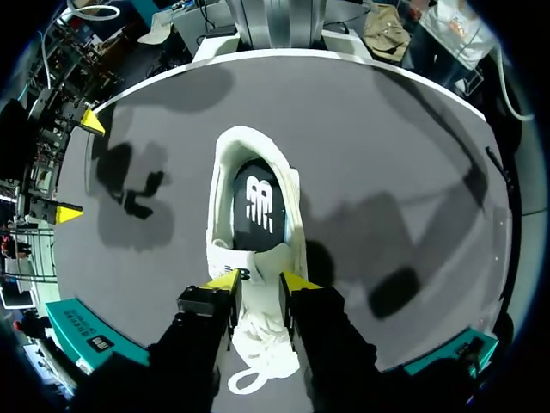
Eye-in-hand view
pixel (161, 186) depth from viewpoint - 260mm.
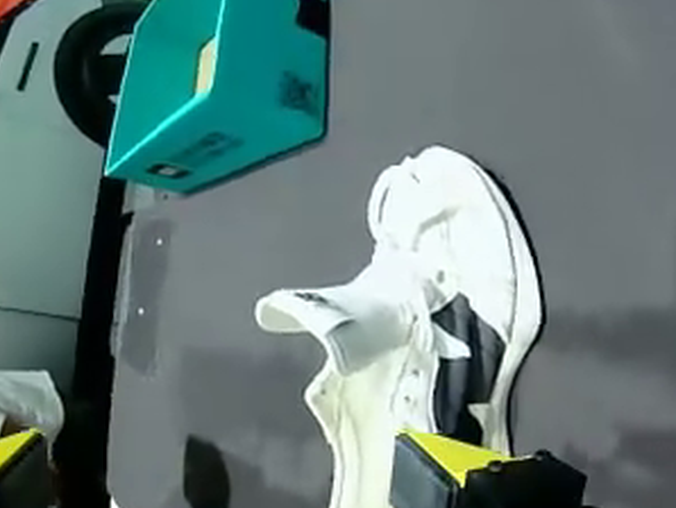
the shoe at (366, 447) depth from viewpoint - 286mm.
